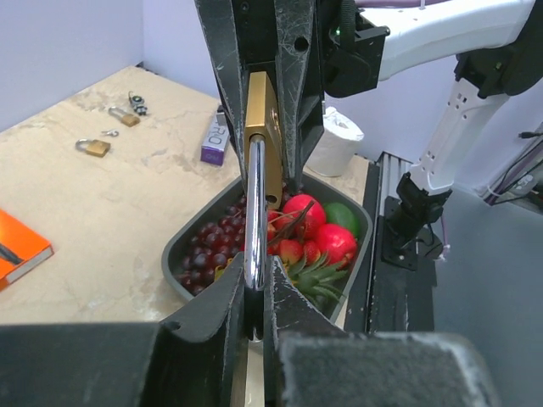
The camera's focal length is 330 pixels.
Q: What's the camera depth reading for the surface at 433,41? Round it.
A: 0.34 m
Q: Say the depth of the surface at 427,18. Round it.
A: 0.32 m
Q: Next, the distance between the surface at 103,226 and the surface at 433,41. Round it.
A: 0.52 m
